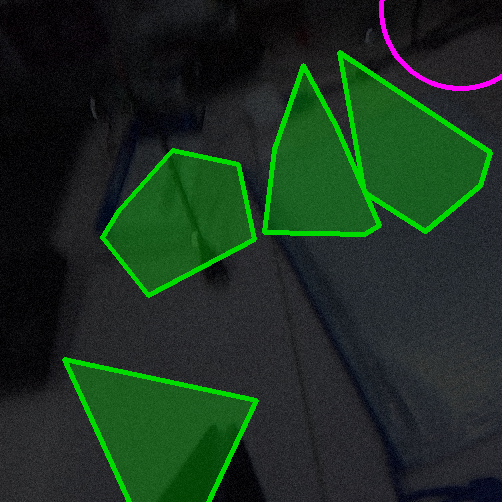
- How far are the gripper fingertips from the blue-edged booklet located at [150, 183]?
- Estimated at 418 millimetres.
